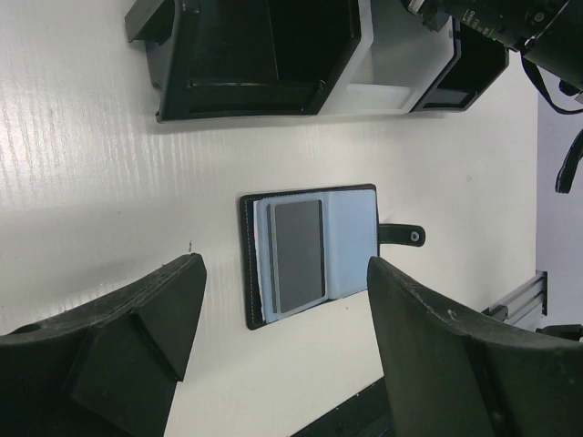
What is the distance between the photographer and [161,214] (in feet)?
0.755

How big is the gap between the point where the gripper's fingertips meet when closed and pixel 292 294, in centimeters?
14.7

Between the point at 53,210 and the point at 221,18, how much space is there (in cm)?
16.6

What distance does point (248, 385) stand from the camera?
0.279m

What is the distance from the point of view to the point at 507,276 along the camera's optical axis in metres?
0.610

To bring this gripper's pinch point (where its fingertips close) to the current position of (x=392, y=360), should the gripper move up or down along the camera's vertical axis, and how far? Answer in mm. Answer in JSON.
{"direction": "down", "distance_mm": 25}

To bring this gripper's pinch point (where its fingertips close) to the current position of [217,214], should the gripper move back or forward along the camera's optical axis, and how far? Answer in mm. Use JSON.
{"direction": "forward", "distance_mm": 105}

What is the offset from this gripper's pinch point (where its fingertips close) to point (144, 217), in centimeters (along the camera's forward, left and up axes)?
(7.4, 9.0, 1.9)

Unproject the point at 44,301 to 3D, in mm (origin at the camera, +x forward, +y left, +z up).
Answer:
(192, 137, -44)

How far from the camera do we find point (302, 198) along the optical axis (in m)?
0.293

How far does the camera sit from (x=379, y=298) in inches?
4.86

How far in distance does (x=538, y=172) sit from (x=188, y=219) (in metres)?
0.723

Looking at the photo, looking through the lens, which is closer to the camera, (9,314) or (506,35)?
(9,314)

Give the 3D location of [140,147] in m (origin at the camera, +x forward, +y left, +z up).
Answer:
(0.220, 0.096, 0.046)

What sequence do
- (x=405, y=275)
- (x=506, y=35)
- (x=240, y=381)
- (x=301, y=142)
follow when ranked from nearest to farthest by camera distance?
1. (x=405, y=275)
2. (x=506, y=35)
3. (x=240, y=381)
4. (x=301, y=142)

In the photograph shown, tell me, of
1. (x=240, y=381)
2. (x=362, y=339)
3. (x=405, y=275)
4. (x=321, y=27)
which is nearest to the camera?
(x=405, y=275)

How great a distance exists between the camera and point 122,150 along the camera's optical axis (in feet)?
0.699

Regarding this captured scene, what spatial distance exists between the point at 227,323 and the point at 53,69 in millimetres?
192

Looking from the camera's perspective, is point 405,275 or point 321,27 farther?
point 321,27

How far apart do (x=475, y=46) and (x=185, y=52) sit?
0.352 meters

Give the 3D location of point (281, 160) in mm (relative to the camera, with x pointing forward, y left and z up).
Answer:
(288, 11, 49)

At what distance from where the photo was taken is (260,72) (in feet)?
0.878

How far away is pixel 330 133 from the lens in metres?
0.320

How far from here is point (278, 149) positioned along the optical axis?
28.5cm

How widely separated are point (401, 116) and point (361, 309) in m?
0.210

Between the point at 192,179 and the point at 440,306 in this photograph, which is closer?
the point at 440,306

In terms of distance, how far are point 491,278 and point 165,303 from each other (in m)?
0.583
